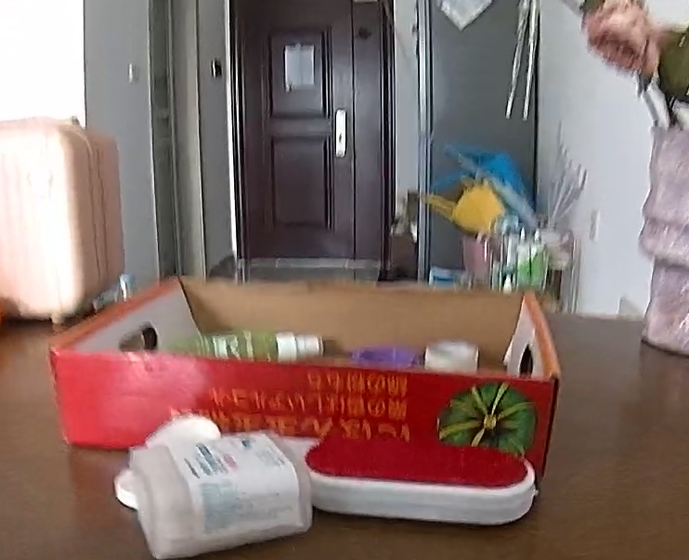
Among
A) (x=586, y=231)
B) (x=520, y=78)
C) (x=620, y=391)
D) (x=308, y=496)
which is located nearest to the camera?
(x=308, y=496)

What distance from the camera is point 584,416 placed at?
1.661 feet

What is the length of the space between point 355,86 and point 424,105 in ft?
6.005

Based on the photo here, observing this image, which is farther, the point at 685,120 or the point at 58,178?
the point at 58,178

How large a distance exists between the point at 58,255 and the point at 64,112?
2431 millimetres

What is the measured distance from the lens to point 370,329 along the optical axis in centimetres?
62.5

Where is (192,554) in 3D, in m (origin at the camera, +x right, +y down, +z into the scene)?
(-0.075, 0.134, 0.317)

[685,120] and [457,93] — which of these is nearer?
[685,120]

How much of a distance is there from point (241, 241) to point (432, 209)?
2.366 meters

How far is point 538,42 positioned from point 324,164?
227.3 cm

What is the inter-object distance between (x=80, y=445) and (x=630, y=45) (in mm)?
530

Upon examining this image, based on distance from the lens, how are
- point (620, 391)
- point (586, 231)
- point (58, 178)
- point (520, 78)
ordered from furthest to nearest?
point (520, 78)
point (586, 231)
point (58, 178)
point (620, 391)

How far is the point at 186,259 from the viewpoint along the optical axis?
4.500 m

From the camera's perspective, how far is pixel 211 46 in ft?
15.181

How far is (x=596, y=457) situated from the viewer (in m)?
0.436

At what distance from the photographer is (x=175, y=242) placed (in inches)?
170.85

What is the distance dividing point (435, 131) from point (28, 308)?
2678 millimetres

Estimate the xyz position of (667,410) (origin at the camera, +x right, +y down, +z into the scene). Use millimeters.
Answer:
(267, 96, 518)

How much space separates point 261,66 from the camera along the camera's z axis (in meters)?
4.961

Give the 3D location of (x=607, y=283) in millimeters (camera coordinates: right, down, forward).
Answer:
(737, -14, 1852)

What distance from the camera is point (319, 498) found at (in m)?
0.356

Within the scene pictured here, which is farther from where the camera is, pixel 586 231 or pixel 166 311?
pixel 586 231

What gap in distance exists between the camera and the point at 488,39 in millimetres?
3088
